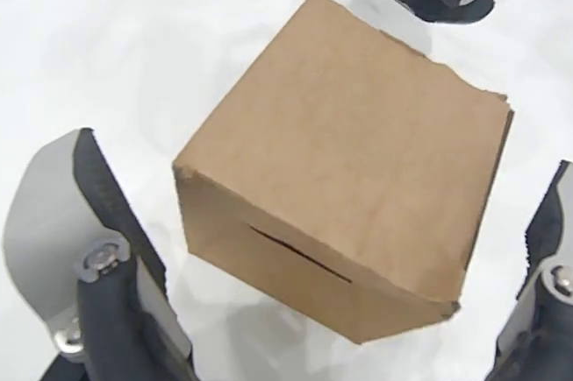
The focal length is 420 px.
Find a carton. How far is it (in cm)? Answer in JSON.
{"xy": [368, 132], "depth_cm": 12.3}
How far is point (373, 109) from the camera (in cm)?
12.8
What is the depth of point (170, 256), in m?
0.168
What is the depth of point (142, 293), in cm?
7.9
